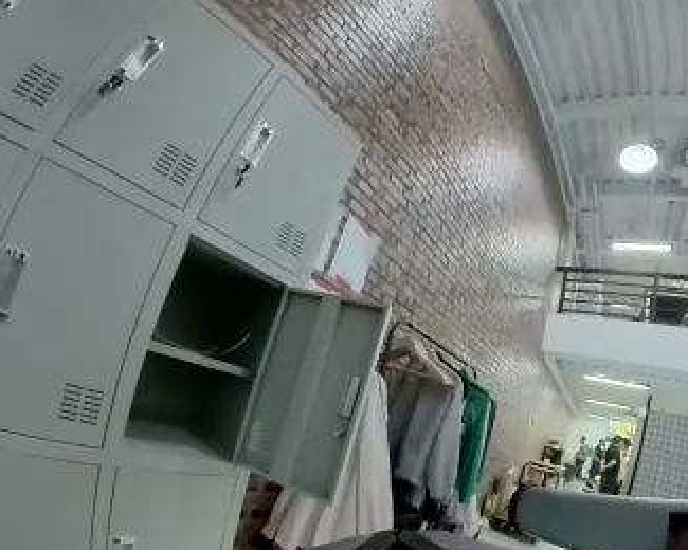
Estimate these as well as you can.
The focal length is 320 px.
From the camera, how far is the spot at (507, 210), in m? Digits only. Answer: 2.9
how far apart the spot at (642, 445) and the spot at (549, 271)
Report lengths in m. Digits only. Answer: 2.9
Give me the range from the camera to the spot at (593, 326). Report lengths in m. Digits only. Answer: 3.8
Along the viewing direction, how far away is the spot at (496, 96), in m? Digits only. Answer: 2.8
Identify the one closer to the camera: the spot at (189, 316) or the spot at (642, 445). Answer: spot at (189, 316)
